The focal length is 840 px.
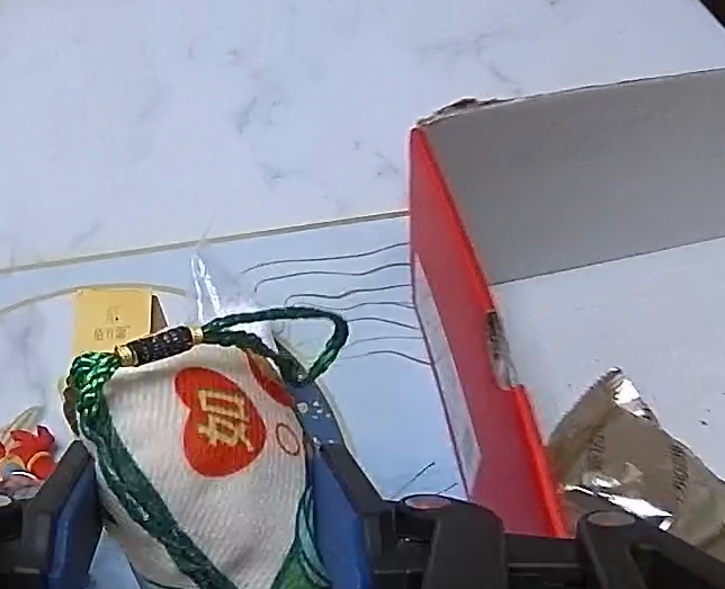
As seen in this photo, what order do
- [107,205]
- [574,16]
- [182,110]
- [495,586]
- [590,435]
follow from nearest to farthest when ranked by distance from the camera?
[495,586], [590,435], [107,205], [182,110], [574,16]

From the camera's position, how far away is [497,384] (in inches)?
10.56

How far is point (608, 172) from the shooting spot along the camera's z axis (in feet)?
1.207

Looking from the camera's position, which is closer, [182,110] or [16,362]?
[16,362]

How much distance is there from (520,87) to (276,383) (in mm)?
401

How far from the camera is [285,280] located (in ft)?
1.372

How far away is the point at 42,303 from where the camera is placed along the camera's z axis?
41.4cm

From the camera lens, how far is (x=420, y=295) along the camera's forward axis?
38.0cm

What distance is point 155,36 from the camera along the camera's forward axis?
553 millimetres

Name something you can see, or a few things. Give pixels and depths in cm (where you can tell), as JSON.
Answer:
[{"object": "brown foil packet", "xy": [655, 469], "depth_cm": 30.2}, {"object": "open red box", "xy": [453, 300]}, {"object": "worktop", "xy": [104, 97], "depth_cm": 51.5}, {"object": "green cord", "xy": [216, 480]}, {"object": "yellow carton", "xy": [117, 317], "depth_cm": 31.3}]

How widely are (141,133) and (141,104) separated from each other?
0.097ft

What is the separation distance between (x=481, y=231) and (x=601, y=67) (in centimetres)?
20.6

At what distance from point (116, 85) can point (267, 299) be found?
0.209 metres

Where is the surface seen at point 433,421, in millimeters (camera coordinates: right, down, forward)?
(32, 56, 368)

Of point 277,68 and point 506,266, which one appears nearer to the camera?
point 506,266

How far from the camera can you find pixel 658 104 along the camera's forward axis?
0.343 metres

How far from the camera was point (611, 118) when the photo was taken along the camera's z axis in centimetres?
34.4

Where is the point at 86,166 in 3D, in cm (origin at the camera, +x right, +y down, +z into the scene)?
(-16.2, -7.6, 47.5)
